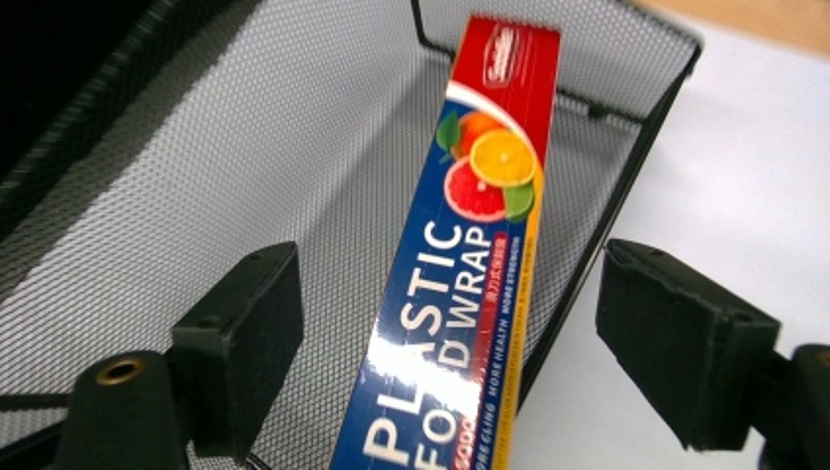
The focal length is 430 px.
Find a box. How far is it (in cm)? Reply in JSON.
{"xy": [431, 412], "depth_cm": 13.2}
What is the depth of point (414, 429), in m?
0.130
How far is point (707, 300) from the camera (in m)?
0.068
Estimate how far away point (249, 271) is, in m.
0.080
